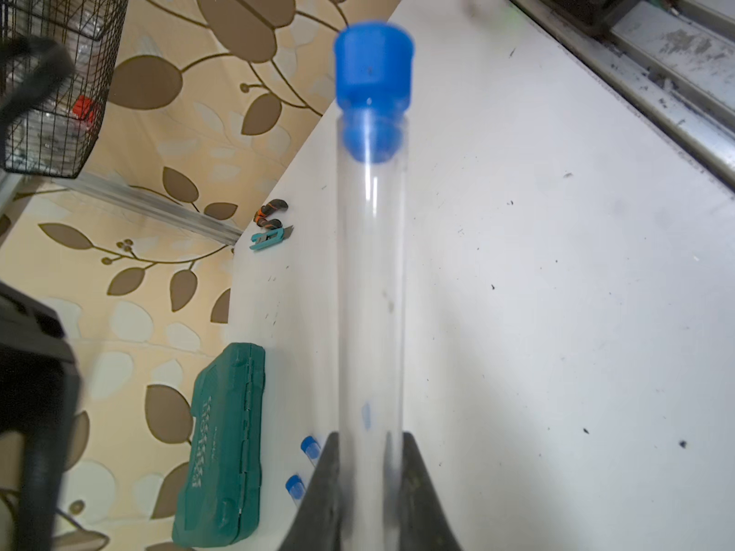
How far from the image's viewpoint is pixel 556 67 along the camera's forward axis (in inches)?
9.76

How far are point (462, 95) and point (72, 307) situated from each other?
71.3 centimetres

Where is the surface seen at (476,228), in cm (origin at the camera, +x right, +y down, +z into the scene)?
(9.4, -3.8, 26.5)

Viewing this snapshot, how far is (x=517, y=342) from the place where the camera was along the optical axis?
21.5 centimetres

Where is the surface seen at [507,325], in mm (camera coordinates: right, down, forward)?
(102, 34, 224)

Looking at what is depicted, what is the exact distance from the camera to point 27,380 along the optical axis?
0.12m

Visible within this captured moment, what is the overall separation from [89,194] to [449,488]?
2.837 feet

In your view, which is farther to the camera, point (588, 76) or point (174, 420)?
point (174, 420)

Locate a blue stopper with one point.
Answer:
(372,71)

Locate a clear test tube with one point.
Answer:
[369,285]

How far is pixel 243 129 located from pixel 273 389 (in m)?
0.51

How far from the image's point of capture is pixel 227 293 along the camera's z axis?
2.542 ft

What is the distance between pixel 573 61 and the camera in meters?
0.24

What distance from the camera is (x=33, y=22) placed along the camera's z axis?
0.41m

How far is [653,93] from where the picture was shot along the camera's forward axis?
7.55 inches

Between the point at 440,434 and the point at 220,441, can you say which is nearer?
the point at 440,434

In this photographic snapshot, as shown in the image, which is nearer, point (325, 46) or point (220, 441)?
point (220, 441)

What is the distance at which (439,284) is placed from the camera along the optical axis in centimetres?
27.9

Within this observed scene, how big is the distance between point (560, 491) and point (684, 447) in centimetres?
6.5
